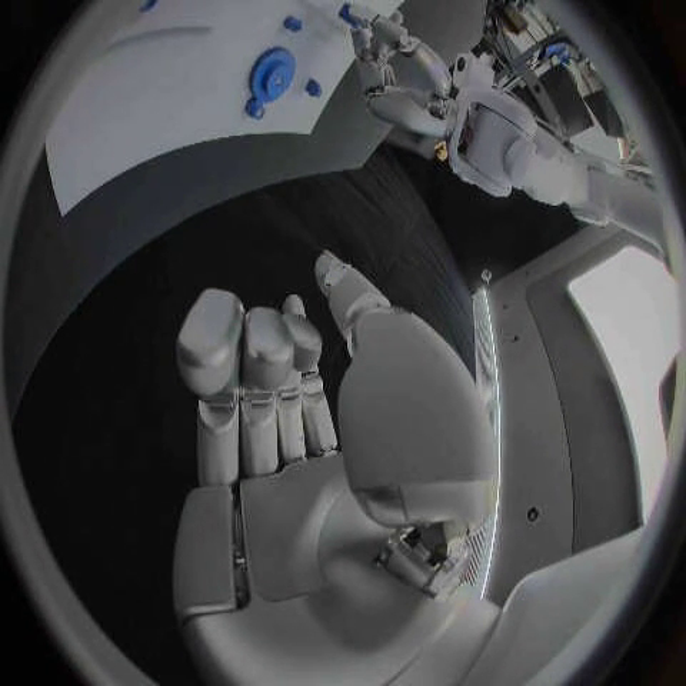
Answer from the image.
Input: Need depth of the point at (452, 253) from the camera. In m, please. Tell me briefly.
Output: About 2.21 metres.
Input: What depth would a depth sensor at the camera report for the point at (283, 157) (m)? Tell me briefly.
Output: The depth is 0.30 metres.
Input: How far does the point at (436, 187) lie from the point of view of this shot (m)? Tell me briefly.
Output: Somewhere near 1.96 metres.
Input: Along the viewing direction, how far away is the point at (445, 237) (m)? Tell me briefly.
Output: Roughly 2.18 metres from the viewpoint.
